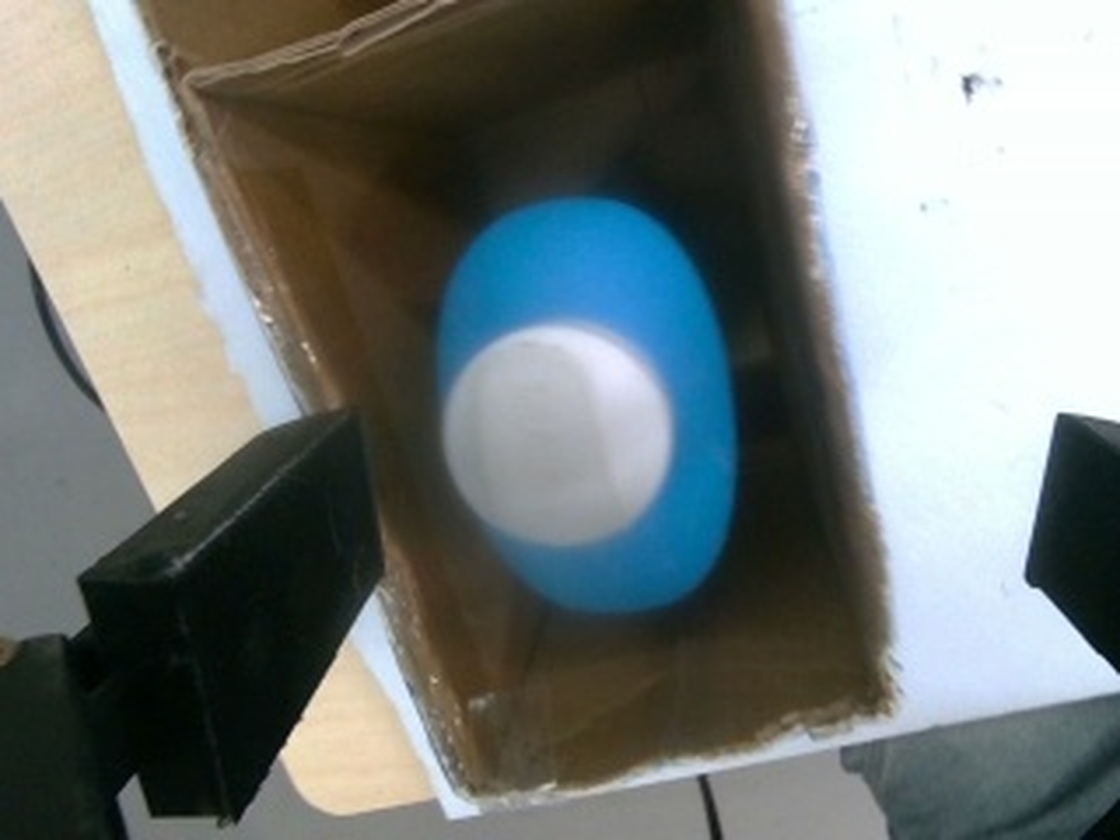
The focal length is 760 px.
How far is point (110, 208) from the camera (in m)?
0.317
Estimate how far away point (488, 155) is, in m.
0.280
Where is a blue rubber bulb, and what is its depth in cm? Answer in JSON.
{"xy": [540, 414], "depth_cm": 10.6}
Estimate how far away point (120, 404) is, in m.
0.346
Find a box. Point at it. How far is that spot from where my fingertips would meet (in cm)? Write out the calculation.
Where the fingertips would meet: at (691, 471), depth ~ 11.4 cm
Box: at (334, 190), depth ~ 16.5 cm
Ahead = object depth - fingertip depth = 16.5 - 11.4 = 5.1 cm
Right of the fingertips ~ -7.4 cm
Down from the fingertips ~ -5.8 cm
Straight-line distance = sqrt(ahead**2 + right**2 + down**2) = sqrt(5.1**2 + (-7.4)**2 + (-5.8)**2) = 10.7 cm
